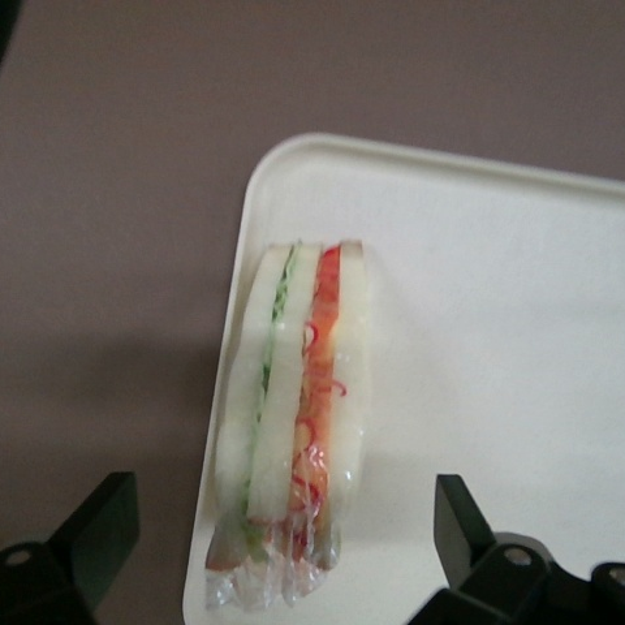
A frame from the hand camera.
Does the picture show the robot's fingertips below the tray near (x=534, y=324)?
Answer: Yes
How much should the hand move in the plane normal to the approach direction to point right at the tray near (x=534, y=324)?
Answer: Right 11.4 cm and up 3.5 cm
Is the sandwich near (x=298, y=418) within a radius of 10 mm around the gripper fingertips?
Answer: No
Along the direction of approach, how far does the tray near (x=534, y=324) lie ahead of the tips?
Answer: Approx. 9.0 cm
